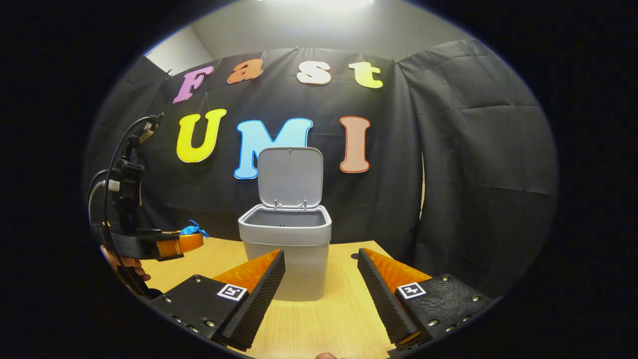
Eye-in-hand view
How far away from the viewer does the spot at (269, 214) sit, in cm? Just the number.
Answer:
46.5
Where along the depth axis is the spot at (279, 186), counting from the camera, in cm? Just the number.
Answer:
45.8
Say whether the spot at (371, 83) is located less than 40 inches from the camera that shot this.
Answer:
yep
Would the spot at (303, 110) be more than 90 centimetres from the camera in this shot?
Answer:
nope
